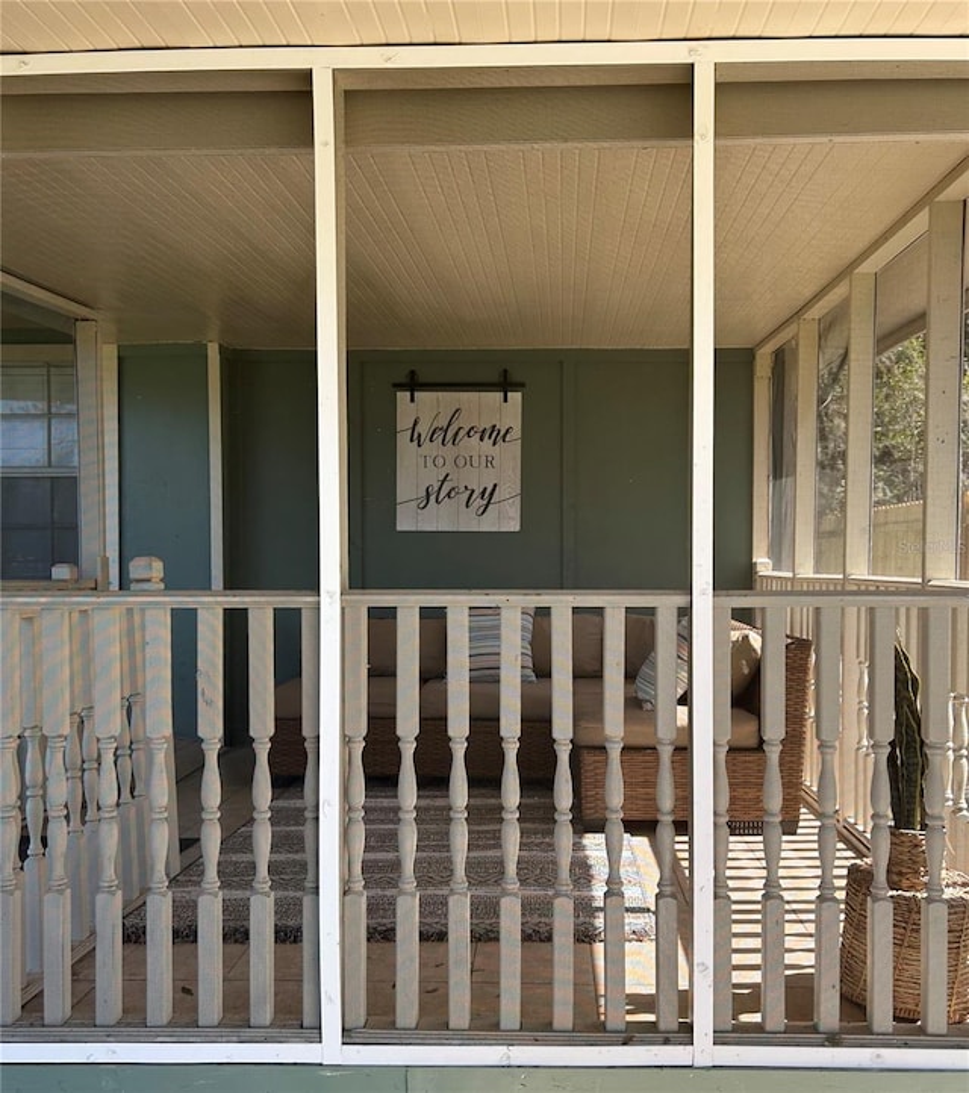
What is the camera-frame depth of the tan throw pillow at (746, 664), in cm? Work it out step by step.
Edges: (739, 630), (738, 697)
Physical size across the view ~ 30.4 cm
Size in pixels = sqrt((739 - 738)**2 + (697 - 630)**2) = 67 px
Focal length ~ 1060 px
Depth = focal length * physical size / size in pixels = 1060 * 30.4 / 67 = 481.0 cm
